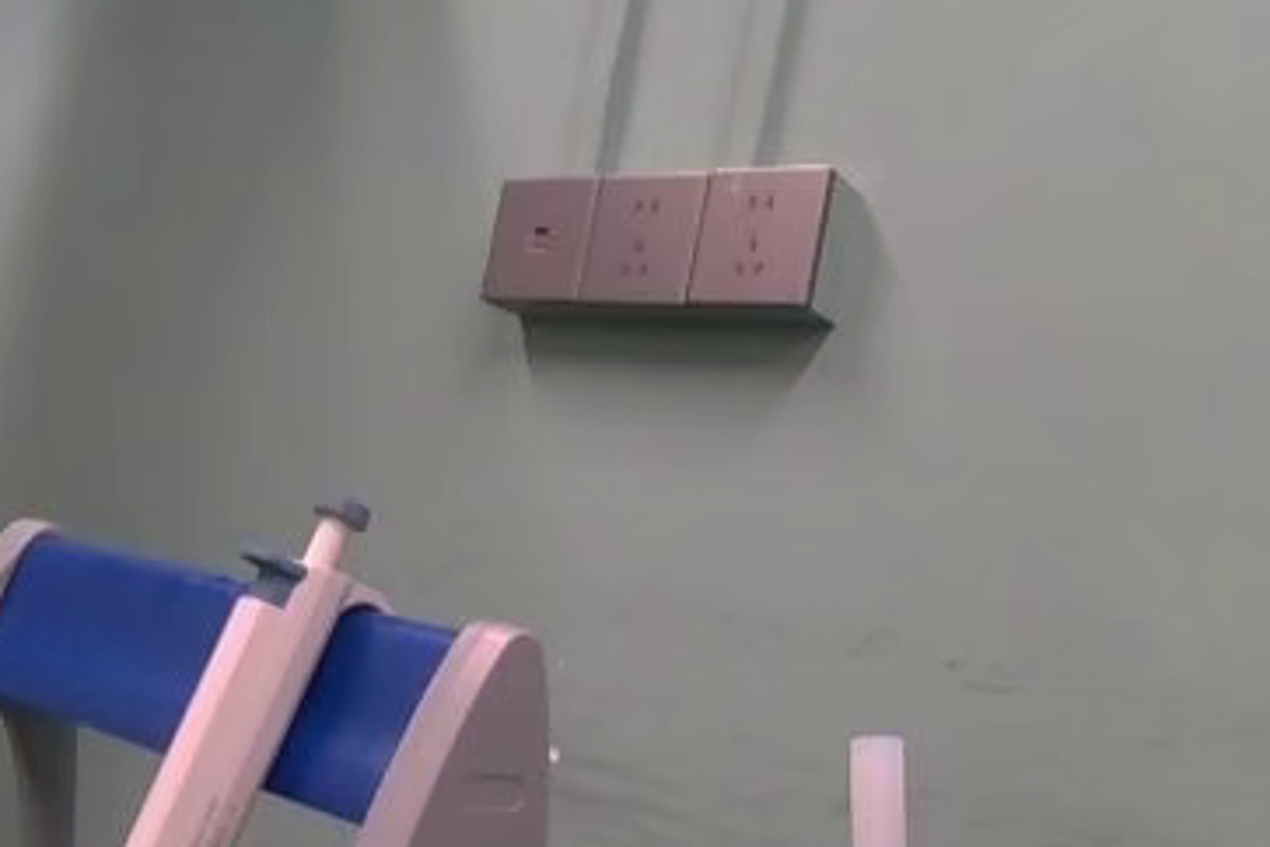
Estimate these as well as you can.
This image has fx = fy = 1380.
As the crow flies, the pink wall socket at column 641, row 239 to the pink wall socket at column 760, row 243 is 94 millimeters.
